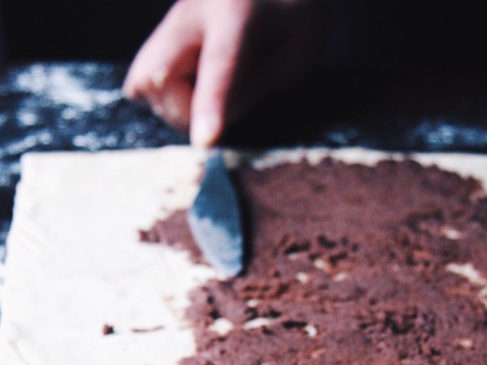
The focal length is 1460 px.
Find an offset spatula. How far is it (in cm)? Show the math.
Location: (218, 218)
Edges: (212, 149), (225, 275)
Size in the image = sqrt((225 - 212)^2 + (275 - 149)^2) = 127 px
Actual size ≈ 8.5 cm
Distance = focal length * actual size / size in the image = 1460 * 8.5 / 127 = 97.7 cm
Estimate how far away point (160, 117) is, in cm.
115.7
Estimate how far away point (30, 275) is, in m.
0.928
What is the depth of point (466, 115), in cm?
117.3
